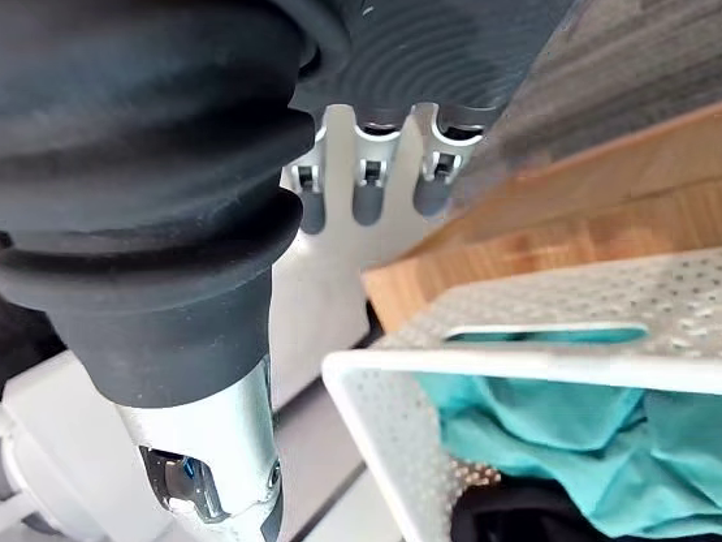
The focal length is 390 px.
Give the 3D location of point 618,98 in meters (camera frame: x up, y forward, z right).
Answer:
(0.248, 0.560, 0.370)

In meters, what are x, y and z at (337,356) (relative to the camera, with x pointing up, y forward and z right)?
(-0.067, 0.307, -0.019)

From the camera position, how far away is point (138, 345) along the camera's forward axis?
0.061 m

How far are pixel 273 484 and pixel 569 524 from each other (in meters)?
0.310

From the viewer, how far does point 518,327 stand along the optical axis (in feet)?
0.822

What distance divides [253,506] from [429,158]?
12.6 centimetres

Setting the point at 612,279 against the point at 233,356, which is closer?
the point at 233,356

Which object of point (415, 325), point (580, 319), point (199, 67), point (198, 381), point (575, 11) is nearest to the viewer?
point (199, 67)

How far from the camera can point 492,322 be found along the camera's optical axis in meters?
0.272

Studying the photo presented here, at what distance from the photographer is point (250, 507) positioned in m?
0.089

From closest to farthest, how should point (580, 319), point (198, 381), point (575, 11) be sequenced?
1. point (198, 381)
2. point (580, 319)
3. point (575, 11)

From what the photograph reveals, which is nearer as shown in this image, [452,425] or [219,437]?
[219,437]

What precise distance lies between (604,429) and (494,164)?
570 millimetres

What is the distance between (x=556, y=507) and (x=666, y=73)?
1.821 feet

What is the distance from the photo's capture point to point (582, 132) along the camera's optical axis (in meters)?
0.613

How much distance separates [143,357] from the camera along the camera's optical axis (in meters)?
0.062

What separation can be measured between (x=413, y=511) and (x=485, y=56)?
332mm

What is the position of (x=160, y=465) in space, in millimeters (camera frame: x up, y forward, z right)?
(-39, 78, -40)

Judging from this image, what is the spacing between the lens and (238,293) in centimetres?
6.5

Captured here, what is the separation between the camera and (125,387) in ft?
0.216

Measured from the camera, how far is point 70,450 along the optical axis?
37.8 cm

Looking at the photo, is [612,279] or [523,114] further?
[523,114]

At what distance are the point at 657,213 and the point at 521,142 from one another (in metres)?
0.446
